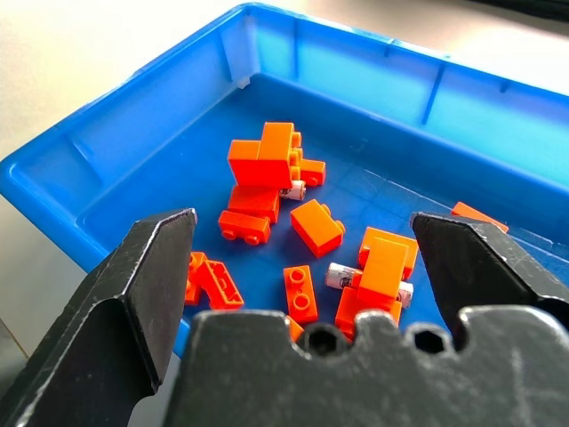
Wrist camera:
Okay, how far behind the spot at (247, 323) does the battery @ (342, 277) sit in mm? 139
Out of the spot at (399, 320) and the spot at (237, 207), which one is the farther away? spot at (237, 207)
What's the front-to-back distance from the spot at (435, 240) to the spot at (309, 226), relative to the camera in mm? 121
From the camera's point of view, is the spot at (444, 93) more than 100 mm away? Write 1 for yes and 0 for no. 1
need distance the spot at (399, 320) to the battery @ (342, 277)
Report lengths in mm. 37
